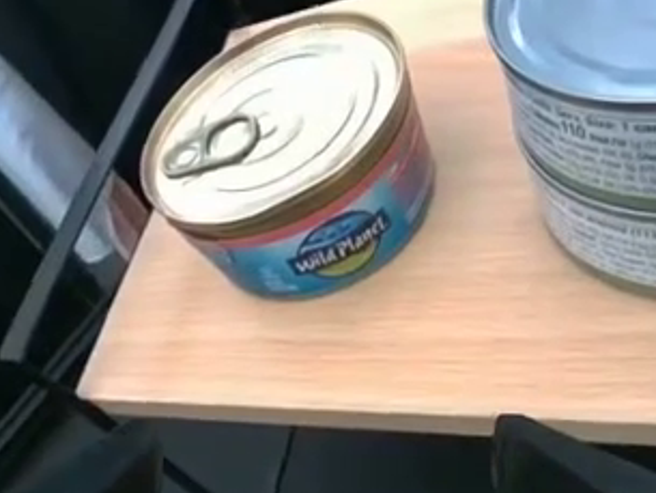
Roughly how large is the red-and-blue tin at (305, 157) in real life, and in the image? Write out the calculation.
Actual size: about 7.7 cm
Endpoints: (169, 221), (417, 106)
Apparent size = sqrt((417 - 169)^2 + (221 - 106)^2) = 273 px
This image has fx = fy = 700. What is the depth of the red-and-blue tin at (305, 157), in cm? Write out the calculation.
Distance = focal length * actual size / apparent size = 700 * 7.7 / 273 = 19.7 cm
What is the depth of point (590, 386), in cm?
16.1
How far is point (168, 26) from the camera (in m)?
0.288
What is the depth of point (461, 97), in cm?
23.3
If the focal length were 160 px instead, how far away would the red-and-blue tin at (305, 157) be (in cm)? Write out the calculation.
Distance = focal length * actual size / apparent size = 160 * 7.7 / 273 = 4.5 cm
